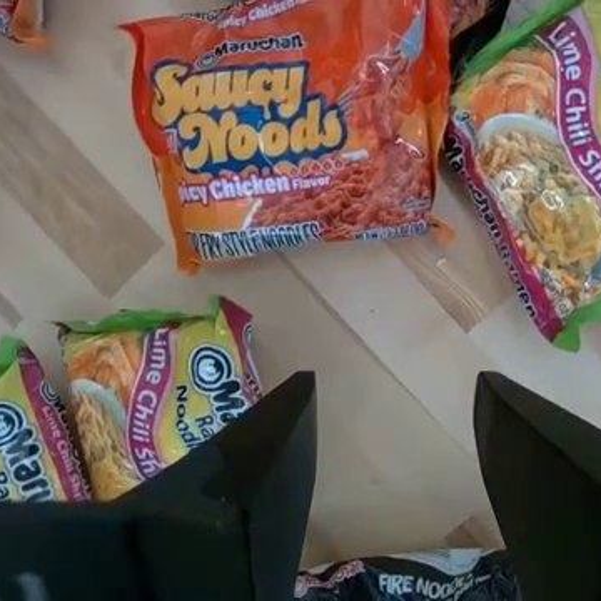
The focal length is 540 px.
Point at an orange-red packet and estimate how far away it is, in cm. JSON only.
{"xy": [291, 89], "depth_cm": 23.5}
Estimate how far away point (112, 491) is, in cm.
27.5
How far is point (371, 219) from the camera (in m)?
0.245
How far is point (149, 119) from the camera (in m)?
0.243
